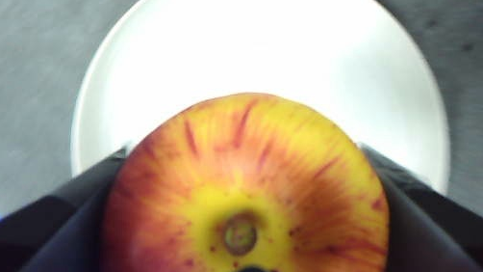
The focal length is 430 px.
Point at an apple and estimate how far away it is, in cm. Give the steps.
Position in the image: (247, 179)
Edge pixels: (108, 199), (385, 199)
Apparent size = 385 − 108 = 277 px
True size ≈ 6.1 cm
Distance from the camera = focal length × true size / apparent size = 430 × 6.1 / 277 = 9.5 cm
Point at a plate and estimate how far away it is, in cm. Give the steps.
Position in the image: (279, 27)
Edge pixels: (91, 62), (434, 79)
Apparent size = √((434 − 91)² + (79 − 62)²) = 343 px
True size ≈ 19.0 cm
Distance from the camera = focal length × true size / apparent size = 430 × 19.0 / 343 = 23.8 cm
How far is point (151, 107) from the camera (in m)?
0.27
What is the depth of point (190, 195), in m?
0.09
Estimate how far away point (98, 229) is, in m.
0.10
